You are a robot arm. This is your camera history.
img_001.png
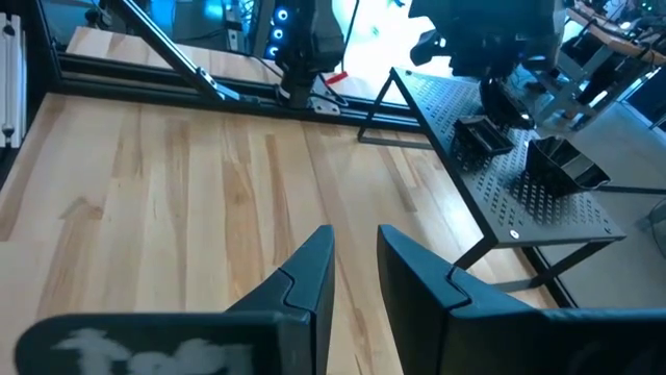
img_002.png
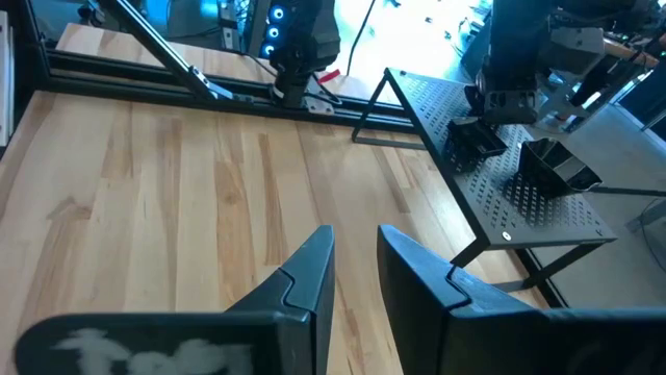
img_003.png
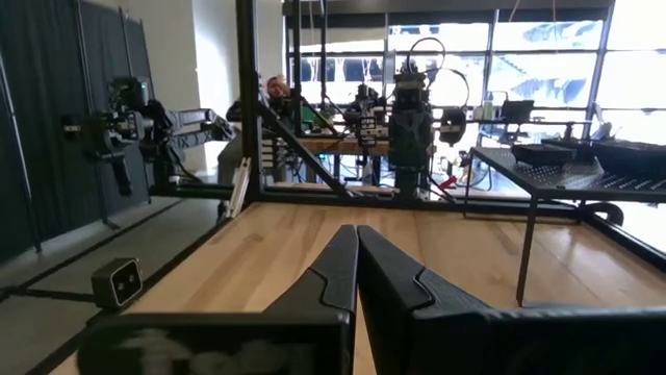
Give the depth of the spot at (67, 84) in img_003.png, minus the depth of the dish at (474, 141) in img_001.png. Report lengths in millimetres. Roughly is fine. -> 2046
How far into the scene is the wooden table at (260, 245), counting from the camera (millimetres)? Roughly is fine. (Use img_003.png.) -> 587
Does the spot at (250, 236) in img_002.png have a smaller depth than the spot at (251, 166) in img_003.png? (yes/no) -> yes
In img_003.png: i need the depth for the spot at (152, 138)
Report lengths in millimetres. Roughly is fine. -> 812
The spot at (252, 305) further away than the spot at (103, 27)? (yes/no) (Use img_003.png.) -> no
